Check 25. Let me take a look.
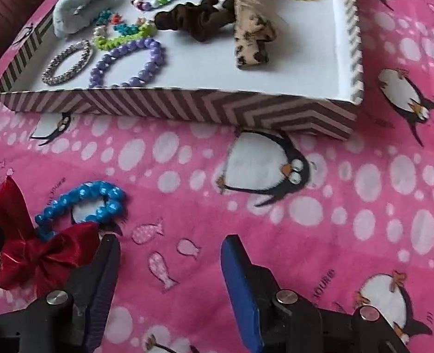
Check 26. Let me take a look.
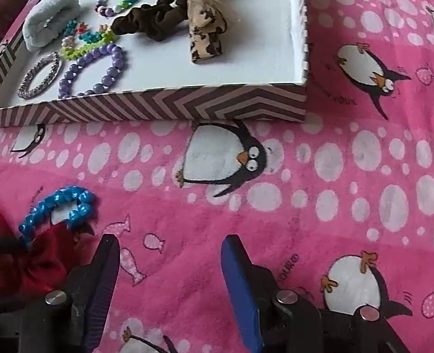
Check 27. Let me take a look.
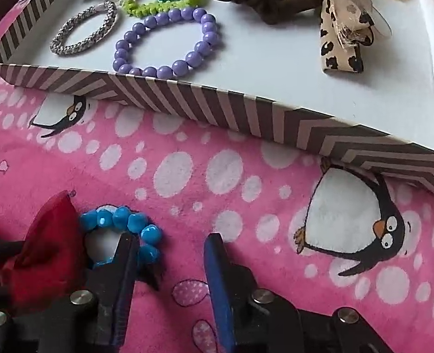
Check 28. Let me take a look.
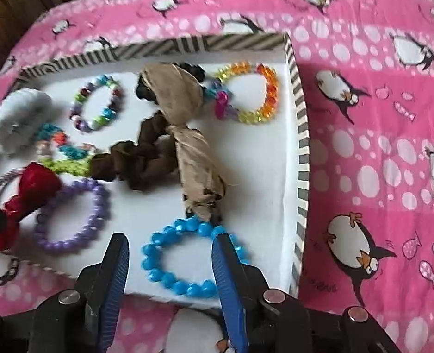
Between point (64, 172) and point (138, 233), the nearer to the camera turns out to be point (138, 233).
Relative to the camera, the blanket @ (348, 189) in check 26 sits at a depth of 14.1 cm.
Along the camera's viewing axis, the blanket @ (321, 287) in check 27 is 10.9 cm out.
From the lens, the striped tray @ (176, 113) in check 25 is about 17.8 cm away.
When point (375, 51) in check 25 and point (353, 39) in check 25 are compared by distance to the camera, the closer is point (353, 39) in check 25.
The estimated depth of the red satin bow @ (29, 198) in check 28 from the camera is 19.6 cm.
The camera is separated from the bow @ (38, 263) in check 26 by 15.7 cm.
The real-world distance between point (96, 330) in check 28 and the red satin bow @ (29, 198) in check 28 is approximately 18.1 cm.
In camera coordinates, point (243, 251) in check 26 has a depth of 10.9 cm.
